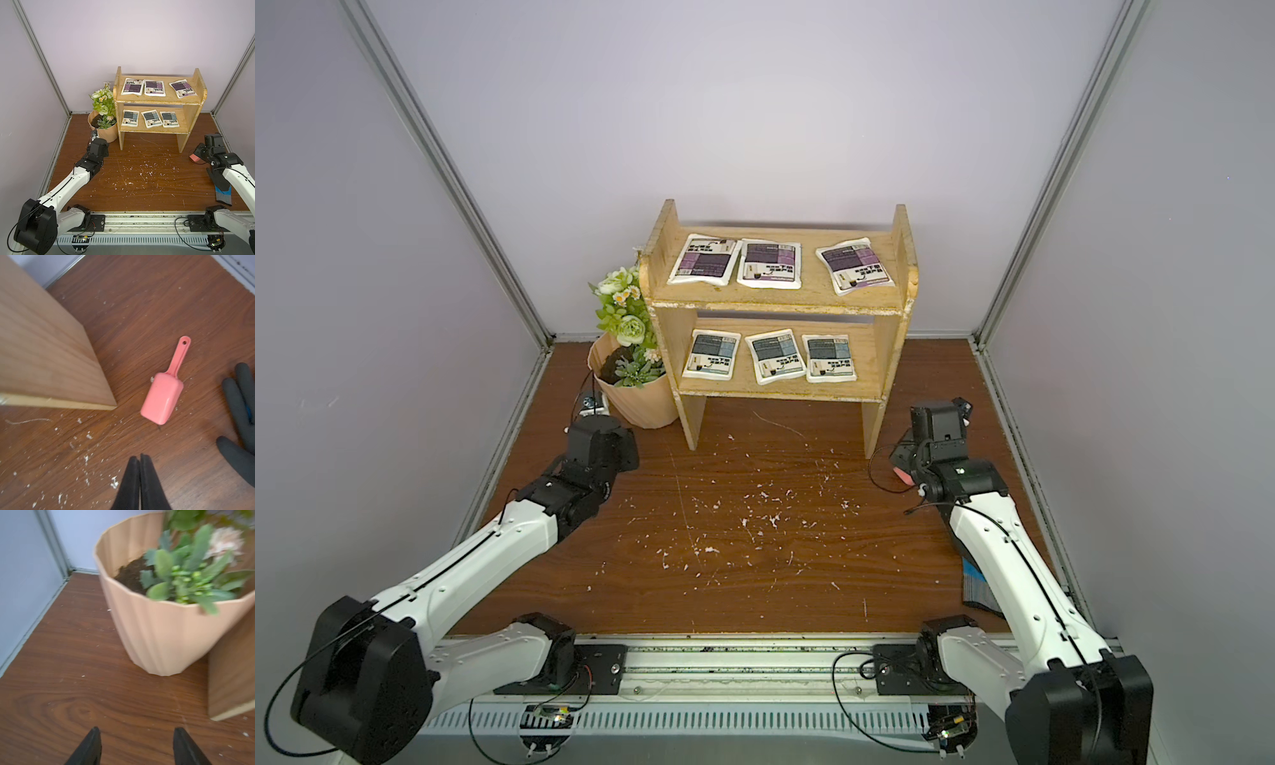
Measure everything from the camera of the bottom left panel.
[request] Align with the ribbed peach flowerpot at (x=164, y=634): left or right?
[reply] right
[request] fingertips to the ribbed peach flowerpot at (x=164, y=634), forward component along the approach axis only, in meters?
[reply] about 0.084 m
